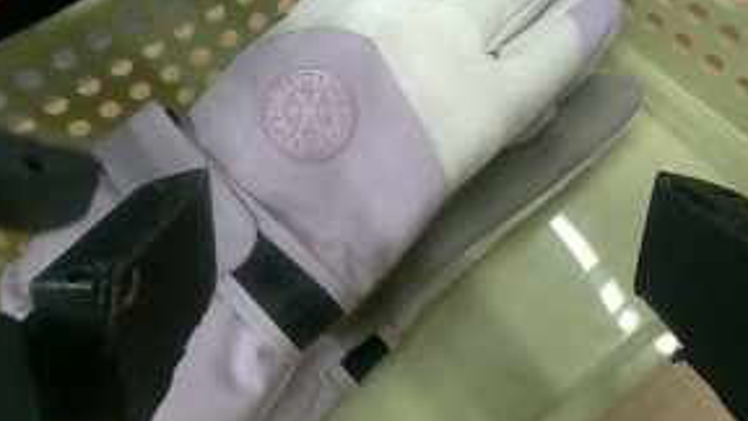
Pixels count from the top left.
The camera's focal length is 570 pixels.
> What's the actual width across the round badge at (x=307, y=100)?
Approximately 3cm
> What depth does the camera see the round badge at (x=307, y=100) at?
Approximately 18cm
